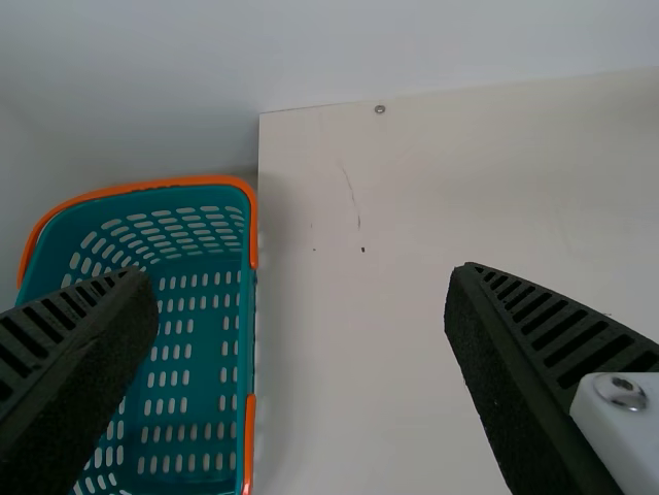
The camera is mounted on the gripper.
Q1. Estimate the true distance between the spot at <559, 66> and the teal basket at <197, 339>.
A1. Around 64.1 cm, point to point.

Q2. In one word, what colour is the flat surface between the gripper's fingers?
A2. White

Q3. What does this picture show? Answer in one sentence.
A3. A teal plastic basket with orange handles sits beside a bare whitish board, with a gripper's two dark ridged fingers in the foreground.

